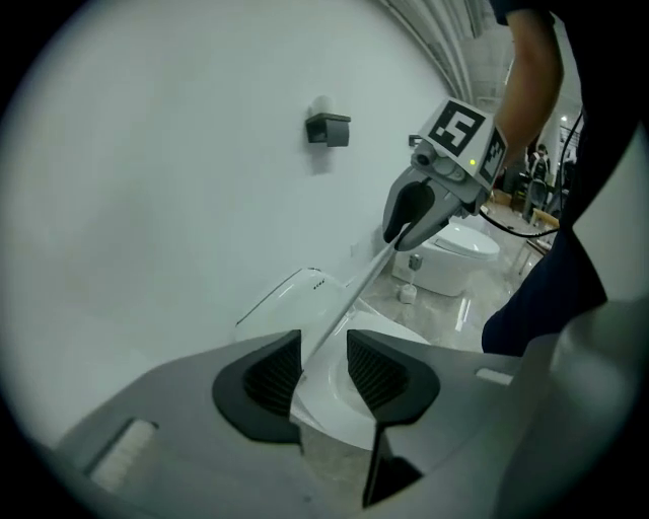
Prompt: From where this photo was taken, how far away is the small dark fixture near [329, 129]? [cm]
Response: 49.4 cm.

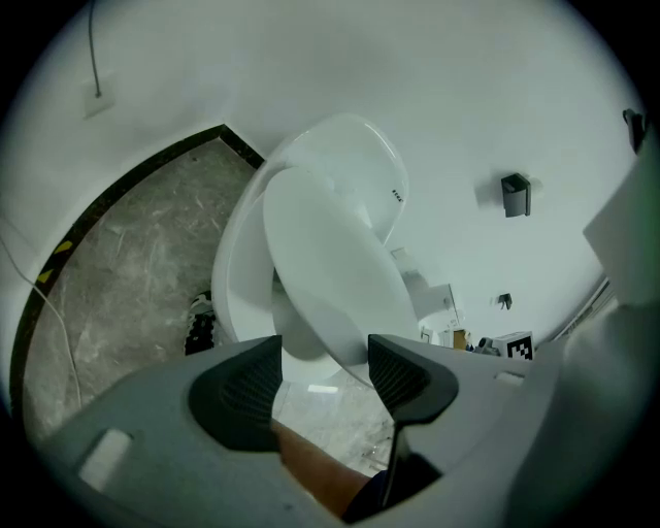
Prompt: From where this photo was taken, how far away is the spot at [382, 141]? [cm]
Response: 32.3 cm.

